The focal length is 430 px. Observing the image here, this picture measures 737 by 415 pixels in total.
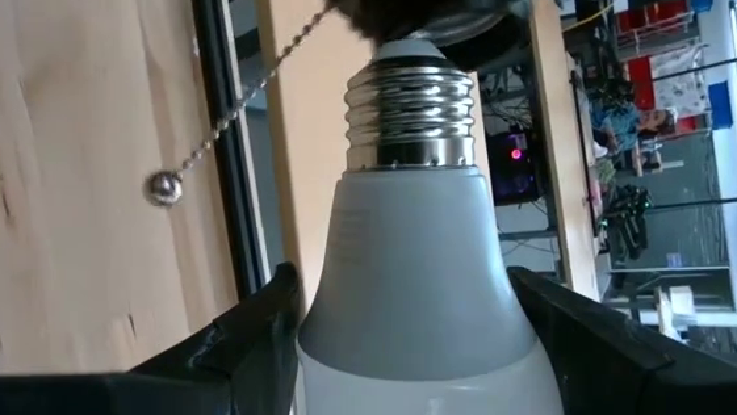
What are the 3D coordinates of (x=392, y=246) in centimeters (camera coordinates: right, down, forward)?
(0.4, 0.7, 8.1)

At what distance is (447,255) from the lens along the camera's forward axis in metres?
0.081

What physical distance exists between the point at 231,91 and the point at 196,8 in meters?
0.082

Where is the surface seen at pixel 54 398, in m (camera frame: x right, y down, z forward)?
(-0.027, 0.016, 0.036)

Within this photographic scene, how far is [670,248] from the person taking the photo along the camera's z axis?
3570mm

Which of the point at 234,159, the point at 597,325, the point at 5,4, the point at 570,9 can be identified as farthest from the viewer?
the point at 570,9

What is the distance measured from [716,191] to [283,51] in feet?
13.012

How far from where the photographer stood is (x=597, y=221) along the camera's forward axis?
2.783m

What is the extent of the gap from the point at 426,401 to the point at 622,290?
4.400 meters

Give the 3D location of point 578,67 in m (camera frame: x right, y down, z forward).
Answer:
(1.392, -0.927, 2.830)

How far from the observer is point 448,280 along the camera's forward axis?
0.080m

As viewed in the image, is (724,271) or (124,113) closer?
(124,113)

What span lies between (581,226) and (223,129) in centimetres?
235.4

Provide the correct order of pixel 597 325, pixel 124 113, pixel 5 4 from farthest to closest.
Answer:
pixel 124 113
pixel 5 4
pixel 597 325

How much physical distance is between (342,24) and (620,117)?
125.26 inches

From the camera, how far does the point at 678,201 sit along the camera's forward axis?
3474 millimetres

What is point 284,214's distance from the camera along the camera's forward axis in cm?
50.6

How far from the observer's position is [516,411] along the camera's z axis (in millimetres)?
77

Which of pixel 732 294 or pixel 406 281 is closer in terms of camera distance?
pixel 406 281

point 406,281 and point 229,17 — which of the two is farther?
point 229,17

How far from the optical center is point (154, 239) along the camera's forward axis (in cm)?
34.3

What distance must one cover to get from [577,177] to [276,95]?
2331mm

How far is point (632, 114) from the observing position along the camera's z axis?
3.183m
